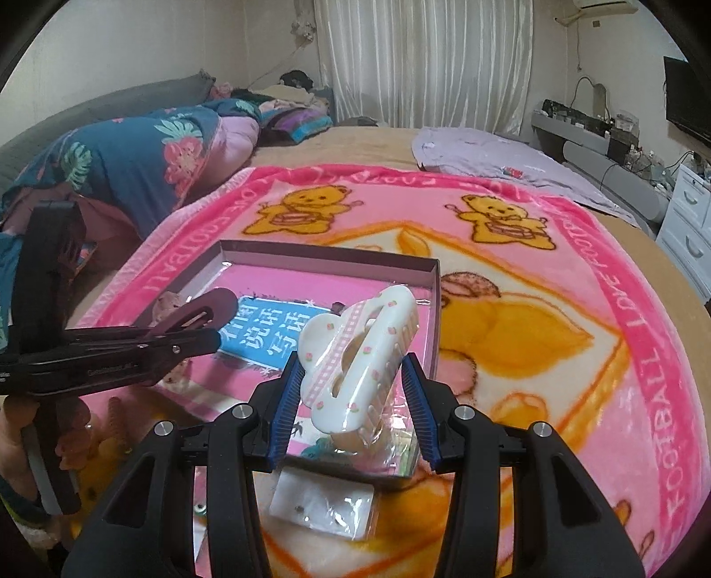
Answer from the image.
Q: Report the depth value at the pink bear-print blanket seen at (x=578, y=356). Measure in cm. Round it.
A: 21 cm
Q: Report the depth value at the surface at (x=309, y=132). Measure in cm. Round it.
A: 115 cm
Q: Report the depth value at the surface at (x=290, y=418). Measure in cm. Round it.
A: 9 cm
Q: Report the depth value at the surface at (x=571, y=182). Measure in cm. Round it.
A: 64 cm
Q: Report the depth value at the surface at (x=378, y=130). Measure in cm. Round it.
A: 125 cm
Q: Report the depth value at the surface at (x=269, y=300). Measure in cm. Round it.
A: 30 cm
